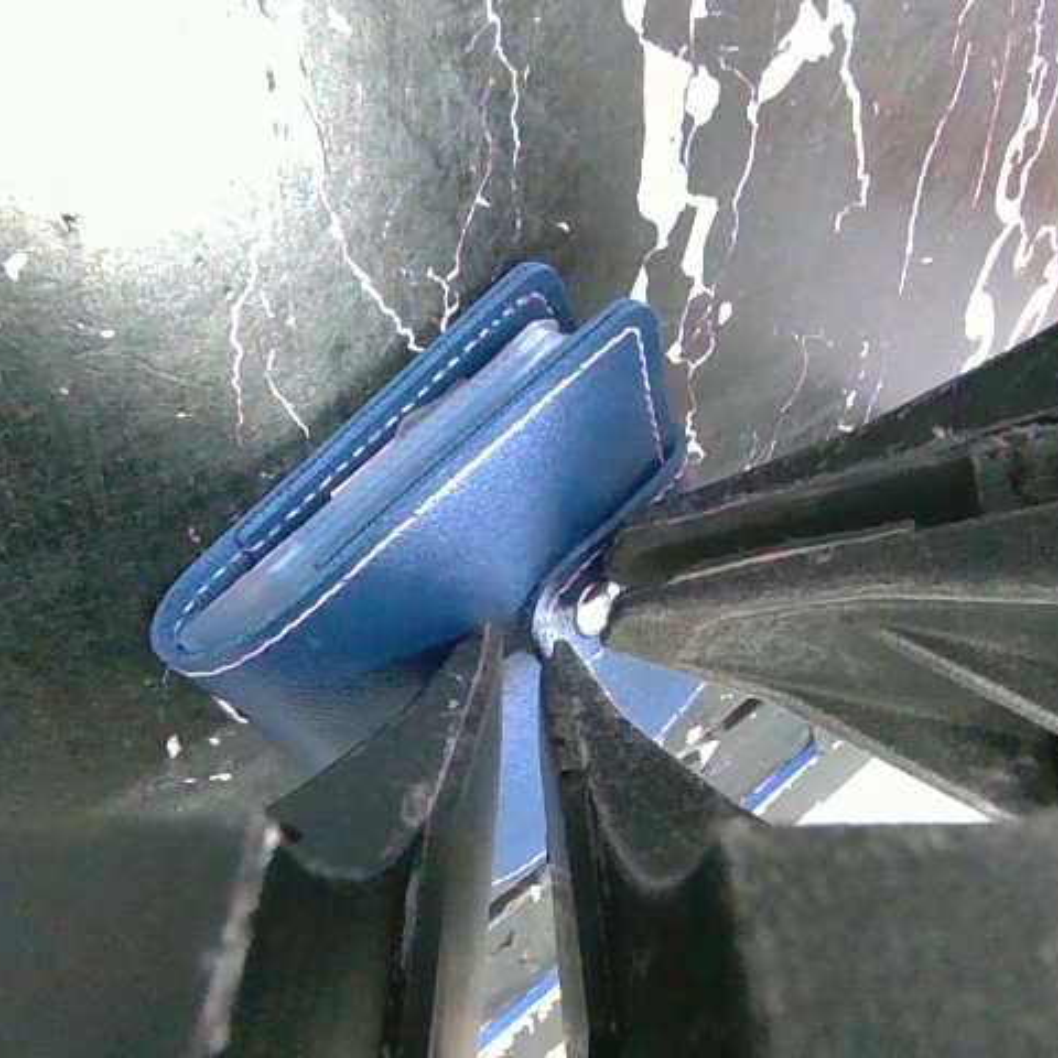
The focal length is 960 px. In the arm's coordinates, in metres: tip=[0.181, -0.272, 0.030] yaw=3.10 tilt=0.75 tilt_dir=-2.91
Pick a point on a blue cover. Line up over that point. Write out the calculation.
Blue cover: pixel (470, 552)
Going straight down, the gripper lands at: (506, 647)
Gap right in the image ≈ -0.006 m
Gap up in the image ≈ 0.023 m
Image right, in the arm's axes = (cos(yaw), sin(yaw)) = (cos(3.10), sin(3.10)) = (-0.999, 0.042)
Image up, in the arm's axes = (-sin(yaw), cos(yaw)) = (-0.042, -0.999)
Move = gap right × image right + gap up × image up = -0.006 × (-0.999, 0.042) + 0.023 × (-0.042, -0.999) = (0.005, -0.023) m
Goal = tip + move = (0.181, -0.272) + (0.005, -0.023) = (0.186, -0.295) m
Distance to move = √(0.005² + (-0.023)²) = 0.024 m
Lined up already (within 0.02 m)? 0.024 ≥ 0.02, so no
